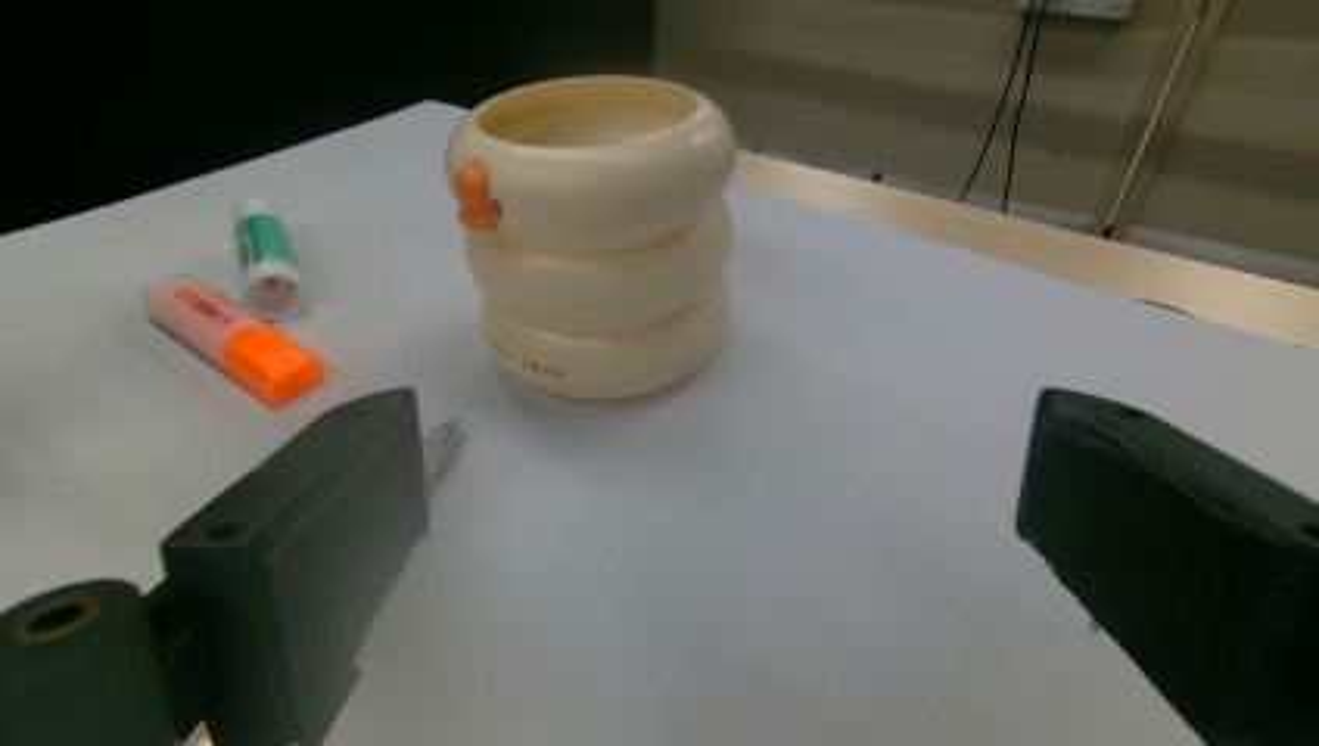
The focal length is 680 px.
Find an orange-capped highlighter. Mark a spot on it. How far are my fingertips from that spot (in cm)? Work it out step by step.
Where the fingertips would meet: at (711, 411), depth ≈ 11.2 cm
Orange-capped highlighter: at (200, 318), depth ≈ 29.2 cm
Ahead = object depth - fingertip depth = 29.2 - 11.2 = 18.0 cm
Right of the fingertips ≈ -20.8 cm
Down from the fingertips ≈ -3.0 cm
Distance = sqrt(ahead^2 + right^2 + down^2) = sqrt(18.0^2 + (-20.8)^2 + (-3.0)^2) = 27.7 cm
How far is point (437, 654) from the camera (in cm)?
18.3
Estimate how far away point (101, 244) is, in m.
0.385
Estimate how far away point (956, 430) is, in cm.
24.4
